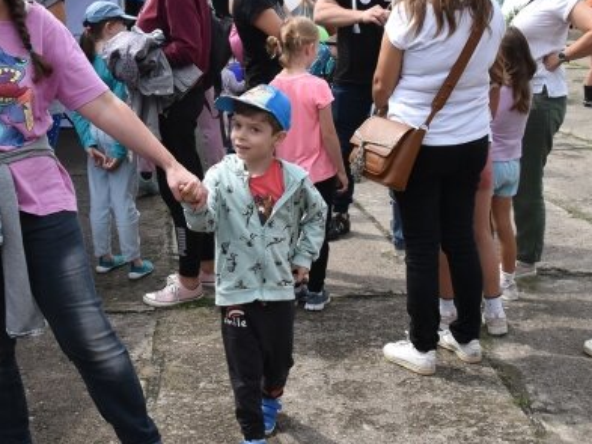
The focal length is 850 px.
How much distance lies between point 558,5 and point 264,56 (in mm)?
1421

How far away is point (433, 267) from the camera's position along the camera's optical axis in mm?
3157

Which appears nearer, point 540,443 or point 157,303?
point 540,443

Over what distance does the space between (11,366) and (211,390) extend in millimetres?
957

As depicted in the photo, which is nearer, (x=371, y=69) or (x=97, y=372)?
(x=97, y=372)

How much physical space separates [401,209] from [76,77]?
1376mm

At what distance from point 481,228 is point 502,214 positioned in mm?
459

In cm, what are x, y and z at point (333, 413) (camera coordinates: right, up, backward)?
(12, -66, -303)

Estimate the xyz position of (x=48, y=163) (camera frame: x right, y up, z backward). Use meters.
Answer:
(-0.67, 0.16, -2.28)

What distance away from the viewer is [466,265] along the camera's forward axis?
3.22 m

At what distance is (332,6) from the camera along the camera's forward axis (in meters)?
4.33

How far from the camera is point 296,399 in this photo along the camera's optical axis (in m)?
3.12

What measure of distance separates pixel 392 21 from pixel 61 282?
1.54 metres

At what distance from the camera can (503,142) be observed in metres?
3.90

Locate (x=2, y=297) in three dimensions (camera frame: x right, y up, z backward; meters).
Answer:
(-0.81, -0.21, -2.30)

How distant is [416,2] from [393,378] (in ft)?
4.53

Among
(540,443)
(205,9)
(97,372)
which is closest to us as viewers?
(97,372)

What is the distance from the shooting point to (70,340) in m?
2.29

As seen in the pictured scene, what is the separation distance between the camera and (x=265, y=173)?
2.61 metres

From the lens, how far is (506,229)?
4001 millimetres

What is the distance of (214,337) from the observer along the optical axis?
3.66 m

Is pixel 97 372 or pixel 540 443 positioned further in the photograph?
pixel 540 443

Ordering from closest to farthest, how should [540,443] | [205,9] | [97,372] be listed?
[97,372] < [540,443] < [205,9]
